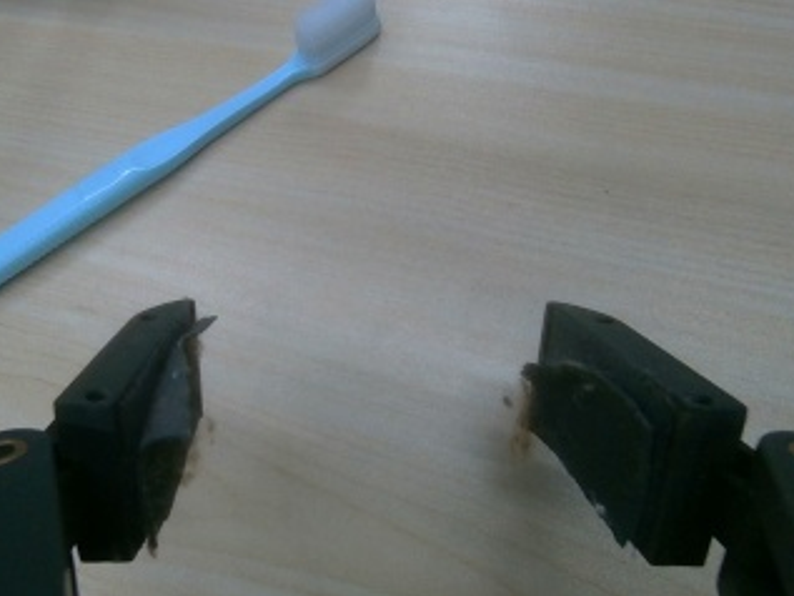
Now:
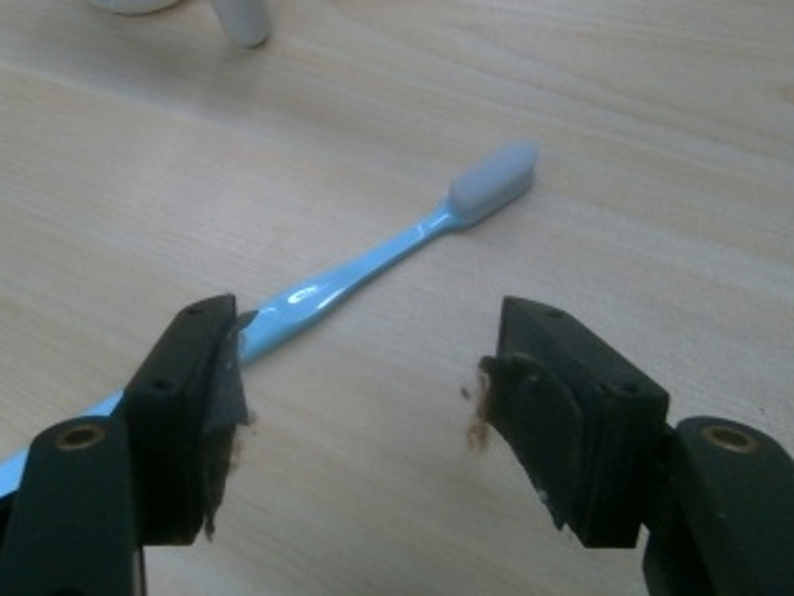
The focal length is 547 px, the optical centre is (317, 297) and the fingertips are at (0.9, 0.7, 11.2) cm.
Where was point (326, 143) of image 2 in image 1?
[181, 26]
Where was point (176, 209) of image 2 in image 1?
[39, 99]
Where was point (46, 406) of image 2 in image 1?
out of view
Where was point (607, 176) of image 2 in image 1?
[449, 18]
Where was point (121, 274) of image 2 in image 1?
out of view
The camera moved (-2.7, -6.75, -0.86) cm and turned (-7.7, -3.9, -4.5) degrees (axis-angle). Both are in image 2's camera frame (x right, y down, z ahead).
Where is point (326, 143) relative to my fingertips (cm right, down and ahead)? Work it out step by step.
In image 1: (181, 26)
Lens distortion: small
Without the rotation = (181, 26) rotated by (7.7, 3.9, 4.5) degrees = (237, -77)
Parallax in y = -77 - 143 = -220 px
Pixels from centre = -77 - 297 = -374 px
Depth = (focal length * move down - pixels from centre * move ahead) / parallax = (547 * (-6.75) - (-374) * (-0.86)) / (-220) = (-3692.25 - 321.64) / (-220) = -4013.89 / (-220) = 18.2 cm
Right of the camera = (x - centre x) * depth / focal length = (326 - 317) * 18.2 / 547 = 0.3 cm
Down from the camera = (y - centre y) * depth / focal length = (143 - 297) * 18.2 / 547 = -5.1 cm
From the fingertips = (right, down, depth) - fingertips = (0.3, -5.1, 18.2) - (0.9, 0.7, 11.2) = (-0.6, -5.8, 7.0) cm
Would closing now pinch that exact spot? no
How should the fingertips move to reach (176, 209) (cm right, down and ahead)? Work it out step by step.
In image 1: (39, 99)
Lens distortion: small
Without the rotation = (39, 99) rotated by (7.7, 3.9, 4.5) degrees = (88, -2)
Parallax in y = -2 - 209 = -211 px
Pixels from centre = -2 - 297 = -299 px
Depth = (focal length * move down - pixels from centre * move ahead) / parallax = (547 * (-6.75) - (-299) * (-0.86)) / (-211) = (-3692.25 - 257.14) / (-211) = -3949.39 / (-211) = 18.7 cm
Right of the camera = (x - centre x) * depth / focal length = (176 - 317) * 18.7 / 547 = -4.8 cm
Down from the camera = (y - centre y) * depth / focal length = (209 - 297) * 18.7 / 547 = -3.0 cm
From the fingertips = (right, down, depth) - fingertips = (-4.8, -3.0, 18.7) - (0.9, 0.7, 11.2) = (-5.7, -3.7, 7.5) cm
Would closing now pinch that exact spot? no
